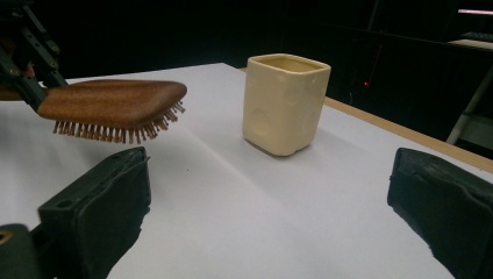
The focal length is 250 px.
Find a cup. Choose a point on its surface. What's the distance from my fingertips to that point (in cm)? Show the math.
Where the fingertips would meet: at (265, 158), depth ≈ 11.2 cm
Cup: at (286, 84), depth ≈ 26.5 cm
Forward = object depth - fingertip depth = 26.5 - 11.2 = 15.3 cm
Right of the fingertips ≈ 3.4 cm
Down from the fingertips ≈ -6.7 cm
Distance = √(forward² + right² + down²) = √(15.3² + 3.4² + (-6.7)²) = 17.0 cm
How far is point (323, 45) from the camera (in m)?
1.57
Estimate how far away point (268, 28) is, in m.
1.42
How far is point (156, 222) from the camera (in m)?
0.22
